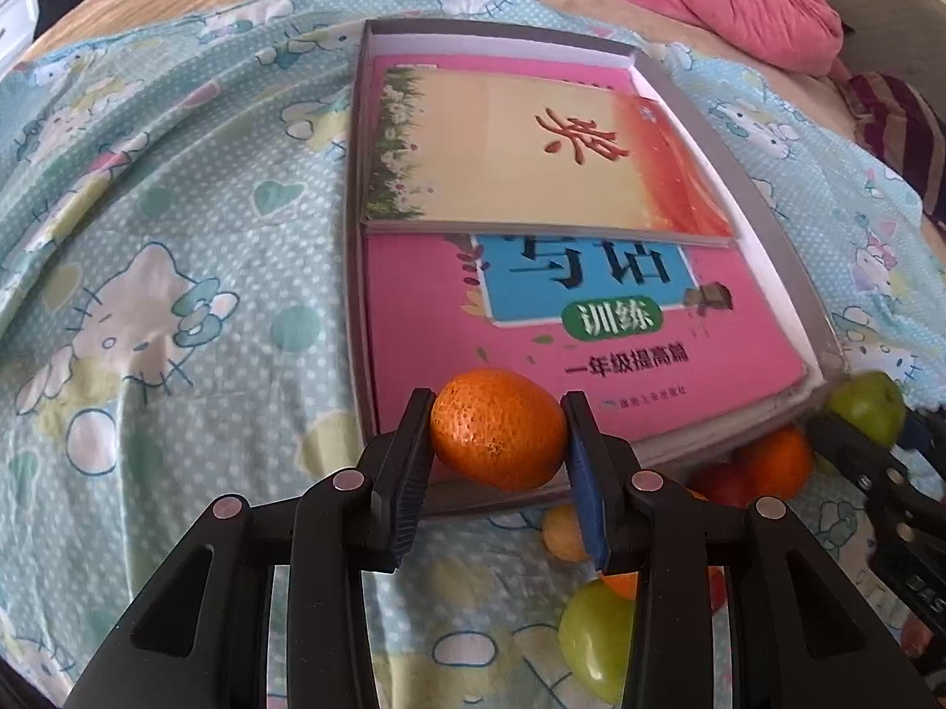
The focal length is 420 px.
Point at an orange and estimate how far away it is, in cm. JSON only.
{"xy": [497, 427], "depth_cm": 9.2}
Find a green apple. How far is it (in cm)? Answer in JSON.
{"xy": [598, 619], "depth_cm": 9.6}
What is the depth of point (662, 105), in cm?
28.2
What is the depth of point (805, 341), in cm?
18.7
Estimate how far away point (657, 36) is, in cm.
43.9
